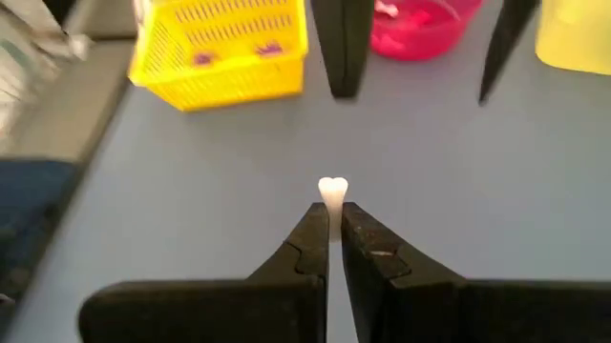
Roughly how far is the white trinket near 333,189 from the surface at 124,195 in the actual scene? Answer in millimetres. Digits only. 244
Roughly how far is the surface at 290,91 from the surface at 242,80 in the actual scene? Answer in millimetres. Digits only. 49
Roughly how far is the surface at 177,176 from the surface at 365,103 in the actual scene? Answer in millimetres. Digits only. 182
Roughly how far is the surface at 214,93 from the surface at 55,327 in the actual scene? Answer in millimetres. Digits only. 223
